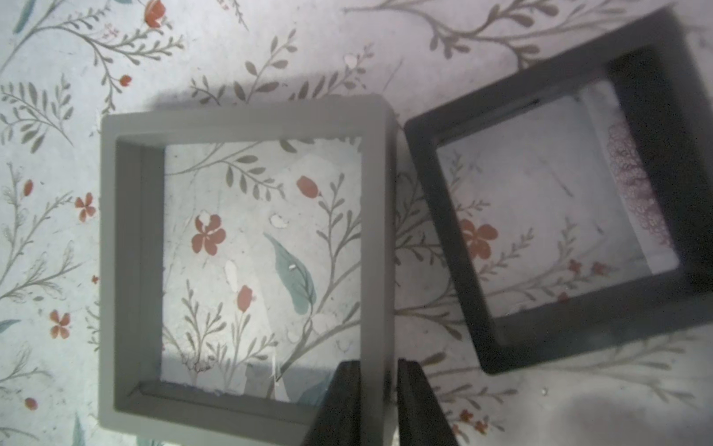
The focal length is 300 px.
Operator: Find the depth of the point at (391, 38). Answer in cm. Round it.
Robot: 11
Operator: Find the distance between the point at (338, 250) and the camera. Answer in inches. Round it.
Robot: 4
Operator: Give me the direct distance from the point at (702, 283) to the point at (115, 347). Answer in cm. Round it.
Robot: 19
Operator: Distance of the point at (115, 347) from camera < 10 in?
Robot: Yes.
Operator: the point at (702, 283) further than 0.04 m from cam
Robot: Yes.
